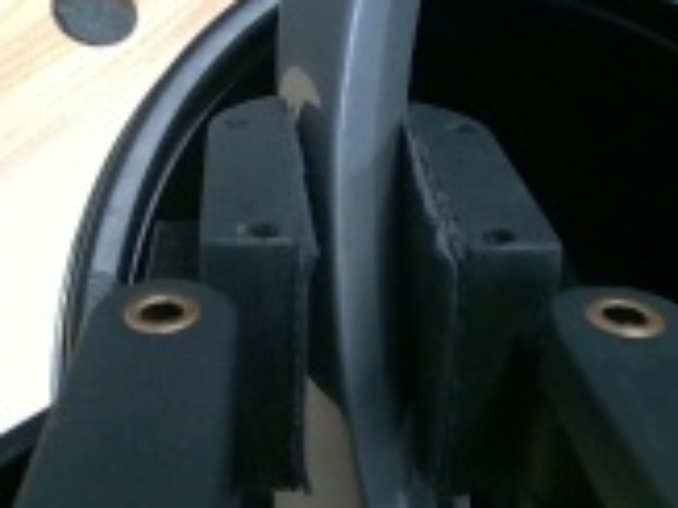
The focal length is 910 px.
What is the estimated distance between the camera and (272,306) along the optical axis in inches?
3.25

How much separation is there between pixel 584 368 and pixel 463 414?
17mm

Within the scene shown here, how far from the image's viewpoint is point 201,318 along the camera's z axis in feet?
0.247

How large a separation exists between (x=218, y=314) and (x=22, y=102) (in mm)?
435

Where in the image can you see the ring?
[359, 114]

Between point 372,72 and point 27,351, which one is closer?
point 372,72

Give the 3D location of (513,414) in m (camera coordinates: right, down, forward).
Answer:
(0.016, 0.015, 0.087)

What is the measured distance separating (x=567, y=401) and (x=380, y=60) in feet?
0.145

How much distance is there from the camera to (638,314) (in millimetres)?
80

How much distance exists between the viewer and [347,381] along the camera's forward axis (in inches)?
3.68

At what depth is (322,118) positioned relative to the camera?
0.099 m

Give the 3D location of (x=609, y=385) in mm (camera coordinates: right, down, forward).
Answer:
(20, 10, 70)

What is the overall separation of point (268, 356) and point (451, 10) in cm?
19.3

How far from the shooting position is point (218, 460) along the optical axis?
6.1cm

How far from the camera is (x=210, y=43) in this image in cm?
20.2

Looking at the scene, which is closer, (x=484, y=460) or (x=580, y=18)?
(x=484, y=460)

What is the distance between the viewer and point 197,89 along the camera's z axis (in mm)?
197

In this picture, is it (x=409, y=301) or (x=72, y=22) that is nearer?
(x=409, y=301)
